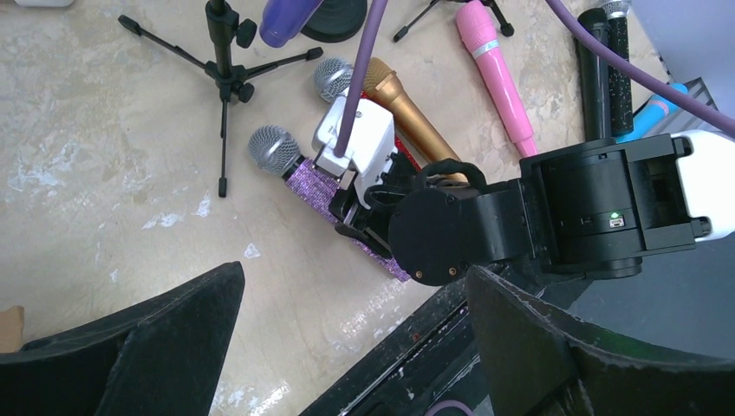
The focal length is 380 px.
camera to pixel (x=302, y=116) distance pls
The depth is 45 centimeters.
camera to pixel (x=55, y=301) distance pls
The depth is 36 centimeters.
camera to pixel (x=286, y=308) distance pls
The depth is 42 centimeters.
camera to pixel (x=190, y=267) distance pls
The depth is 40 centimeters.
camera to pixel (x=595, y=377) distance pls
The depth is 6 centimeters.
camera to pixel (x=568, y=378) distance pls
The depth is 7 centimeters.
